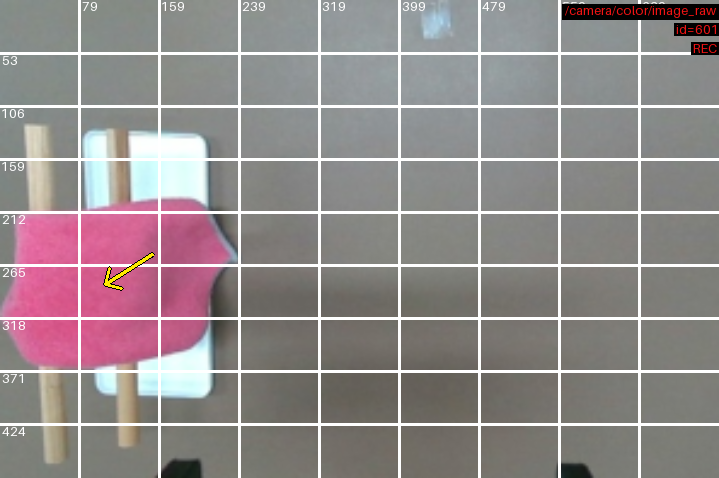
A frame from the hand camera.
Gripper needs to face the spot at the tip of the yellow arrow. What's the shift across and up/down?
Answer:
left by 20.9 centimeters, up by 1.4 centimeters
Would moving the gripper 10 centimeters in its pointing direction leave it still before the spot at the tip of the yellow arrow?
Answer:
yes
